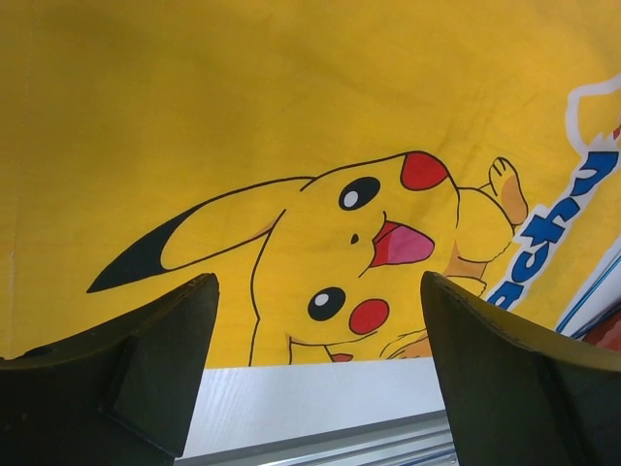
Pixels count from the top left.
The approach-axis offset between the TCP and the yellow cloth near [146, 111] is 6.7 cm.
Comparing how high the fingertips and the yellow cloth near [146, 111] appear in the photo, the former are lower.
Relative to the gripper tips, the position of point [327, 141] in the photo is higher.
